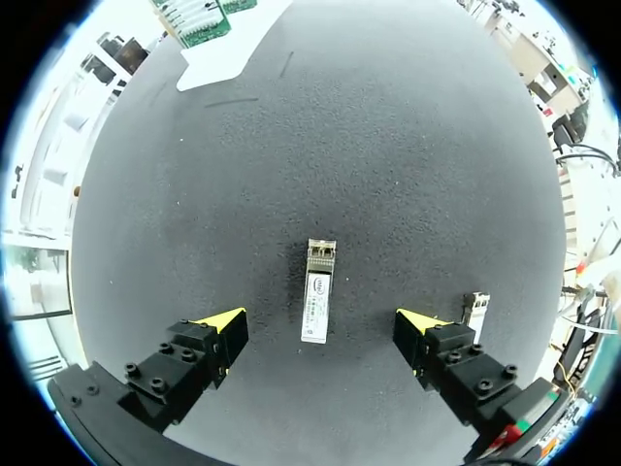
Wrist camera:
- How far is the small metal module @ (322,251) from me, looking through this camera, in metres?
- 0.104 m
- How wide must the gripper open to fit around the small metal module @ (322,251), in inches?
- 0.5 in
